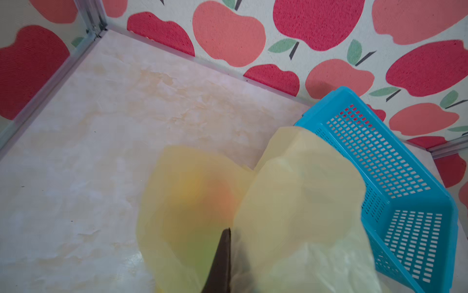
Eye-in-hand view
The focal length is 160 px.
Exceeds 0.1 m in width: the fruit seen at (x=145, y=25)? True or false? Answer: false
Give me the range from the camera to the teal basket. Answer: ~0.399 m
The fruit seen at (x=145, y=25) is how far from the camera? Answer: ~0.427 m
